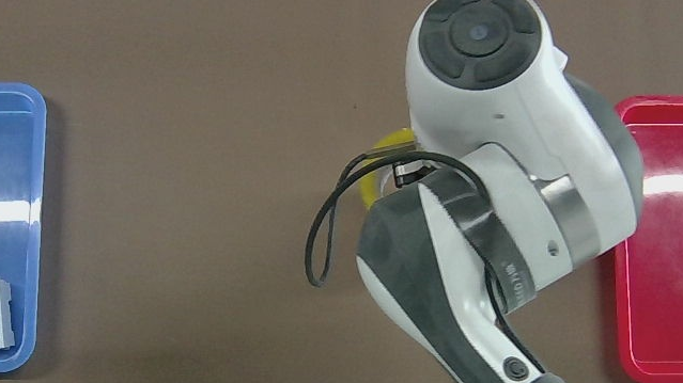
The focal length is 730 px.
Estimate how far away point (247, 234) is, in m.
0.863
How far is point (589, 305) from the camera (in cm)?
84.7
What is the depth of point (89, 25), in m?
0.888
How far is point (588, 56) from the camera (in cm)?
88.3
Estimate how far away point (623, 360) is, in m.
0.821
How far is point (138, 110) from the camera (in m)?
0.880
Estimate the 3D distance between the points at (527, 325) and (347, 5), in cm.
44.1
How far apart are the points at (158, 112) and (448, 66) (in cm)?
56.2
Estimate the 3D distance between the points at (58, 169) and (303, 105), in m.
0.299
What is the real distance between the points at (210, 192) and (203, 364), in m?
0.202
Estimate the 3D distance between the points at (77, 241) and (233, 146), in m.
0.215
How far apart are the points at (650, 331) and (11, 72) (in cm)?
81.6
